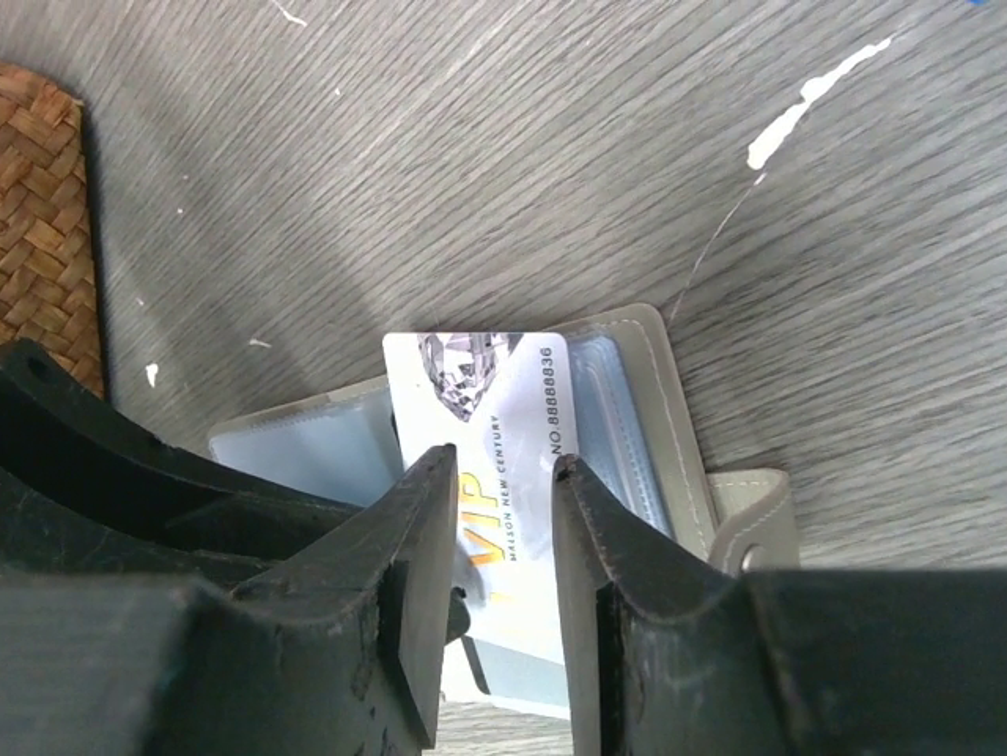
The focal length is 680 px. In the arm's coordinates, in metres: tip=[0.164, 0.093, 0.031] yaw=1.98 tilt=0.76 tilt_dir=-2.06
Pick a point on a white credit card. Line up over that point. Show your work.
White credit card: pixel (480, 385)
Where the gripper would land: (525, 452)
Gap right in the image: about -0.012 m
Gap up in the image: about 0.014 m
Image right, in the arm's axes = (cos(yaw), sin(yaw)) = (cos(1.98), sin(1.98)) = (-0.398, 0.917)
Image up, in the arm's axes = (-sin(yaw), cos(yaw)) = (-0.917, -0.398)
Move = gap right * image right + gap up * image up = -0.012 * (-0.398, 0.917) + 0.014 * (-0.917, -0.398) = (-0.008, -0.017) m
New position = tip + move = (0.164, 0.093) + (-0.008, -0.017) = (0.156, 0.076) m
Length of the move = sqrt((-0.008)^2 + (-0.017)^2) = 0.019 m
Lined up to begin with (within 0.02 m)? 0.019 < 0.02, so yes
